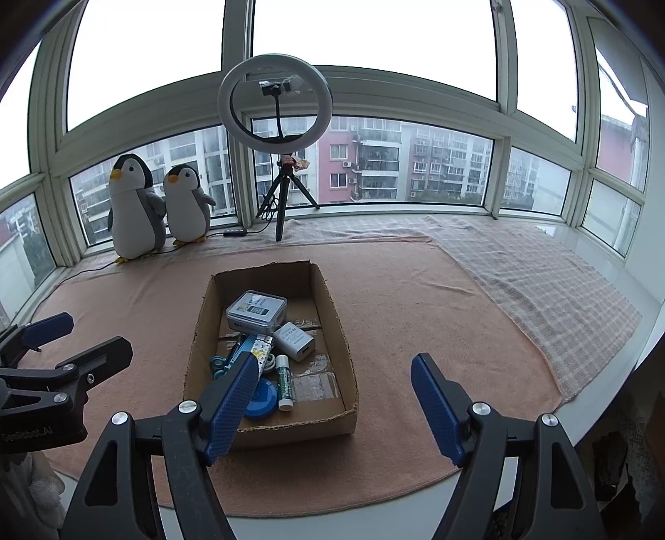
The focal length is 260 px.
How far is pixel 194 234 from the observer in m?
0.62

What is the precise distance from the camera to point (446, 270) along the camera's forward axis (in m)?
0.51

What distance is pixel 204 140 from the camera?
0.58 m

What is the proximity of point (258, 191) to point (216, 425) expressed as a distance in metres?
0.74

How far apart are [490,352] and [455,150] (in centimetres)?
73.9

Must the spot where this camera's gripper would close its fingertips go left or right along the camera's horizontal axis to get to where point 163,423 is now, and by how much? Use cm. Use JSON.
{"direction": "left", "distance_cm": 5.5}

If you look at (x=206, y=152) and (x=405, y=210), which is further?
(x=405, y=210)

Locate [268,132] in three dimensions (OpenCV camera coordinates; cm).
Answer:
(-18.1, -43.0, 60.2)

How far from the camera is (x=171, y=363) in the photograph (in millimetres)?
306

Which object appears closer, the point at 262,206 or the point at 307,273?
the point at 307,273

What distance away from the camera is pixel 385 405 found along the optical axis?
10.62 inches

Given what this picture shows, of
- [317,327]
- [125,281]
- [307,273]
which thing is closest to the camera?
[317,327]

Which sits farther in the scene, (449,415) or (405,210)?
(405,210)

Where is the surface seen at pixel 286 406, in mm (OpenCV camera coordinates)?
(-50, 126, 248)

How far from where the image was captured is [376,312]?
1.330 ft

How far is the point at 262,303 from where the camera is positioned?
0.35 metres

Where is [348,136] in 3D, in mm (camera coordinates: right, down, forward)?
(44, -452, 670)

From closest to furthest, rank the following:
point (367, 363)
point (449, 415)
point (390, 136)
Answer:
1. point (449, 415)
2. point (367, 363)
3. point (390, 136)

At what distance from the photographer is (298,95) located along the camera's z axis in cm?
49.4

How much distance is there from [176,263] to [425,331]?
0.57m

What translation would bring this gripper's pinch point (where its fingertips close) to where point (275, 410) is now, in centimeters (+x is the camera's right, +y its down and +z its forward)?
(-6.5, 10.0, 12.7)

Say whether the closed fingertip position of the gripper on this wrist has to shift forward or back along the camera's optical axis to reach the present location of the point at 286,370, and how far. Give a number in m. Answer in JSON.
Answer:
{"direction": "forward", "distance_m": 0.155}

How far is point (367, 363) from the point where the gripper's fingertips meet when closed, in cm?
20.6

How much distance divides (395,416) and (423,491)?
0.316 feet

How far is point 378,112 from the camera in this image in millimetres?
599

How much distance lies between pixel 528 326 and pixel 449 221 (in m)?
0.51

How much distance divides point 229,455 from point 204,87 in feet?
2.44
